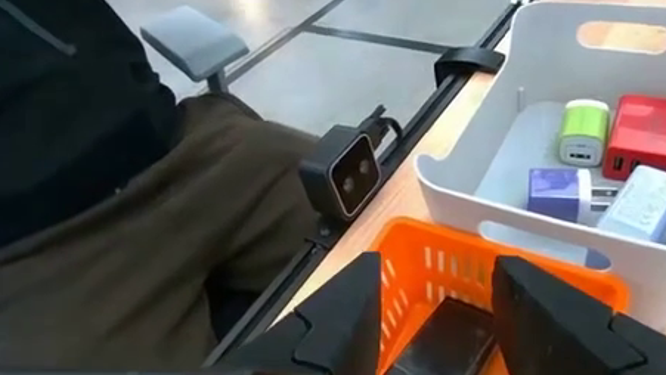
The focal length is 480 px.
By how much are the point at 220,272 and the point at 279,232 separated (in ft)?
0.299

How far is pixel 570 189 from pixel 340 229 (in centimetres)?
14.3

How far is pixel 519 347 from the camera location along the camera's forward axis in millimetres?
85

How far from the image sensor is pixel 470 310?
22.1cm

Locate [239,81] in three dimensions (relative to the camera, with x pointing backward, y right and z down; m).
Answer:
(-2.320, -0.431, -0.500)

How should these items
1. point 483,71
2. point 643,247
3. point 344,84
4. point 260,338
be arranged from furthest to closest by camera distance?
1. point 344,84
2. point 483,71
3. point 643,247
4. point 260,338

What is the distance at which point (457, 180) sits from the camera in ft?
0.897

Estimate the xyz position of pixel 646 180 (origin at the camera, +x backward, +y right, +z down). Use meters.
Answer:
(-0.224, 0.159, -0.003)

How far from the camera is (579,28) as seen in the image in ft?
1.018

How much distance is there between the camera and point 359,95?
1.996m

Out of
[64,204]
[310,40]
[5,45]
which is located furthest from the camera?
[310,40]

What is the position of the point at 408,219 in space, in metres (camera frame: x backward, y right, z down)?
(-0.230, 0.037, 0.015)

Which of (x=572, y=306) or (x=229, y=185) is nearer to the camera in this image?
(x=572, y=306)

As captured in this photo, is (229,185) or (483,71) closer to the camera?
(483,71)

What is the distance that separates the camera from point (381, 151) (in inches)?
14.31

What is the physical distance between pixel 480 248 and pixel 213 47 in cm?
62.6

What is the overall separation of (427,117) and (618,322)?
1.072ft

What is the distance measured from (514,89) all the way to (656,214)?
5.84 inches

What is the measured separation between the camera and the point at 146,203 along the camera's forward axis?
60.6 cm

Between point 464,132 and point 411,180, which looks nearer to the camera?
point 464,132

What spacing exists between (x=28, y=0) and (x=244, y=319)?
0.444 meters

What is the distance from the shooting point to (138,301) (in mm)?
562

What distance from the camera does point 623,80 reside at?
12.04 inches
